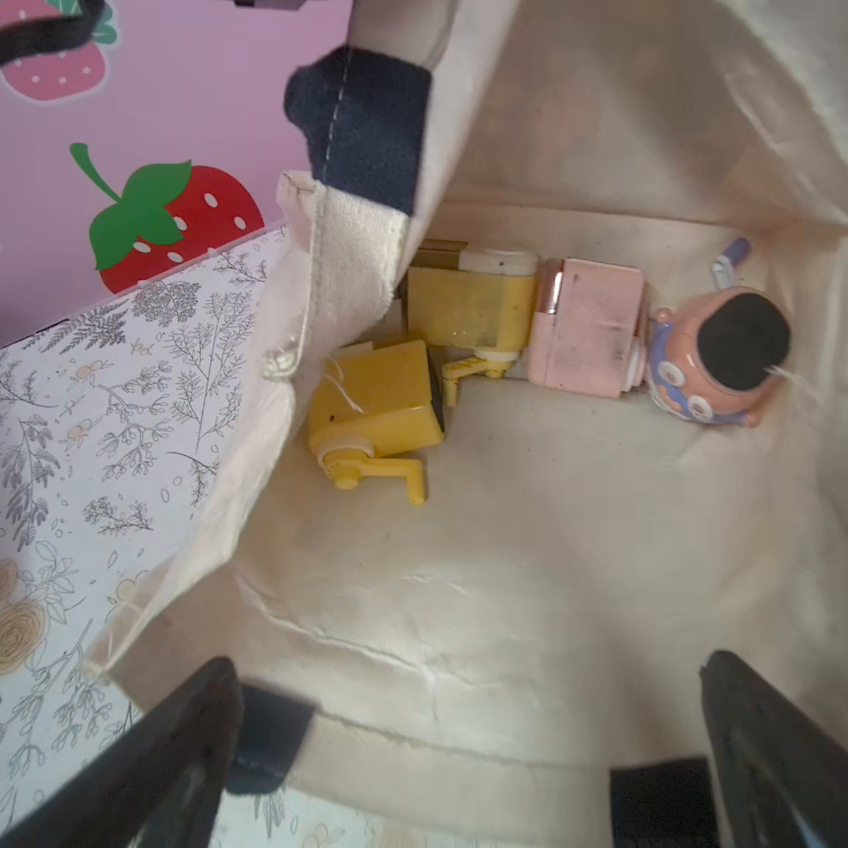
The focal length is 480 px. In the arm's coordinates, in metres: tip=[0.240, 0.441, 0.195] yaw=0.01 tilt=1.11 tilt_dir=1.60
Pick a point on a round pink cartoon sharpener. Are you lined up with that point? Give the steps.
Round pink cartoon sharpener: pixel (714, 360)
Spot straight below the gripper: (483, 759)
Offset right in the picture: about 0.125 m
Offset up in the picture: about 0.158 m
Picture right, in the arm's axes = (cos(yaw), sin(yaw)) = (cos(0.01), sin(0.01)) = (1.000, 0.010)
Picture up, in the arm's axes = (-sin(yaw), cos(yaw)) = (-0.010, 1.000)
Move = offset right * picture right + offset up * picture up = 0.125 * (1.000, 0.010) + 0.158 * (-0.010, 1.000) = (0.123, 0.159) m
Goal = tip + move = (0.240, 0.441) + (0.123, 0.159) = (0.363, 0.600) m
Length of the move = sqrt(0.123^2 + 0.159^2) = 0.201 m
Lined up (within 0.02 m)? 0.201 >= 0.02, so no
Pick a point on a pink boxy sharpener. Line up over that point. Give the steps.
Pink boxy sharpener: pixel (587, 330)
Spot straight below the gripper: (483, 759)
Offset right in the picture: about 0.066 m
Offset up in the picture: about 0.196 m
Picture right, in the arm's axes = (cos(yaw), sin(yaw)) = (cos(0.01), sin(0.01)) = (1.000, 0.010)
Picture up, in the arm's axes = (-sin(yaw), cos(yaw)) = (-0.010, 1.000)
Move = offset right * picture right + offset up * picture up = 0.066 * (1.000, 0.010) + 0.196 * (-0.010, 1.000) = (0.064, 0.197) m
Goal = tip + move = (0.240, 0.441) + (0.064, 0.197) = (0.304, 0.638) m
Length of the move = sqrt(0.064^2 + 0.197^2) = 0.207 m
Lined up already (within 0.02 m)? 0.207 >= 0.02, so no
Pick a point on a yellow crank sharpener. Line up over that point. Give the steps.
Yellow crank sharpener: pixel (377, 410)
Spot straight below the gripper: (483, 759)
Offset right in the picture: about -0.061 m
Offset up in the picture: about 0.159 m
Picture right, in the arm's axes = (cos(yaw), sin(yaw)) = (cos(0.01), sin(0.01)) = (1.000, 0.010)
Picture up, in the arm's axes = (-sin(yaw), cos(yaw)) = (-0.010, 1.000)
Move = offset right * picture right + offset up * picture up = -0.061 * (1.000, 0.010) + 0.159 * (-0.010, 1.000) = (-0.063, 0.158) m
Goal = tip + move = (0.240, 0.441) + (-0.063, 0.158) = (0.177, 0.599) m
Length of the move = sqrt((-0.063)^2 + 0.158^2) = 0.170 m
Lined up already (within 0.02 m)? 0.170 >= 0.02, so no
